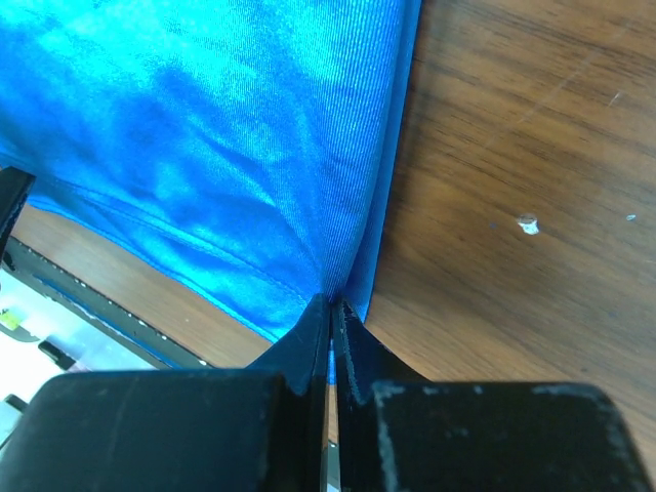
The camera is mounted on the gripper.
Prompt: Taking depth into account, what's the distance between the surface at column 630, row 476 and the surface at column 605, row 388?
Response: Best guess: 12.2 centimetres.

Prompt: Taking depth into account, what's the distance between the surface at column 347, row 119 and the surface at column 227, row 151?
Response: Best guess: 5.2 centimetres.

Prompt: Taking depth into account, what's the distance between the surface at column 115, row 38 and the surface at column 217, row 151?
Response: Best guess: 4.5 centimetres.

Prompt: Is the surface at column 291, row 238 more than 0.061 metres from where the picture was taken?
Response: yes

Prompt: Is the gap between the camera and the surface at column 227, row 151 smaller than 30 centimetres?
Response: yes

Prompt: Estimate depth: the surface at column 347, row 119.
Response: I'd estimate 10.3 centimetres.

